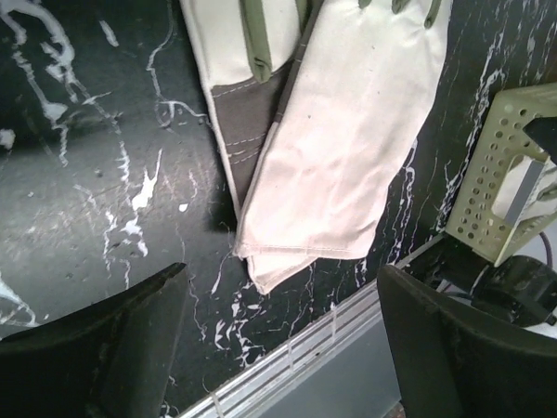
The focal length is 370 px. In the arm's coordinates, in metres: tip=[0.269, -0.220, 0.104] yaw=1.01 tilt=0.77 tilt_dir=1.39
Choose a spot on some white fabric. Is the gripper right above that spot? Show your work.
White fabric: pixel (364, 87)
Spot straight below the gripper: (175, 189)
Error right in the image ≈ 0.126 m
Error up in the image ≈ 0.040 m
Image right, in the arm's axes = (cos(yaw), sin(yaw)) = (cos(1.01), sin(1.01)) = (0.532, 0.847)
Image up, in the arm's axes = (-sin(yaw), cos(yaw)) = (-0.847, 0.532)
Move = error right × image right + error up × image up = 0.126 × (0.532, 0.847) + 0.040 × (-0.847, 0.532) = (0.033, 0.128) m
Target = tip + move = (0.269, -0.220) + (0.033, 0.128) = (0.302, -0.092) m
Length of the move = √(0.033² + 0.128²) = 0.132 m
Lined up (within 0.02 m)? 0.132 ≥ 0.02, so no
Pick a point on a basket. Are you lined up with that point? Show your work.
Basket: pixel (494, 237)
Spot straight below the gripper: (175, 189)
Error right in the image ≈ 0.365 m
Error up in the image ≈ -0.173 m
Image right, in the arm's axes = (cos(yaw), sin(yaw)) = (cos(1.01), sin(1.01)) = (0.532, 0.847)
Image up, in the arm's axes = (-sin(yaw), cos(yaw)) = (-0.847, 0.532)
Move = error right × image right + error up × image up = 0.365 × (0.532, 0.847) + (-0.173) × (-0.847, 0.532) = (0.341, 0.217) m
Target = tip + move = (0.269, -0.220) + (0.341, 0.217) = (0.610, -0.003) m
Length of the move = √(0.341² + 0.217²) = 0.404 m
Lined up (within 0.02 m)? 0.404 ≥ 0.02, so no
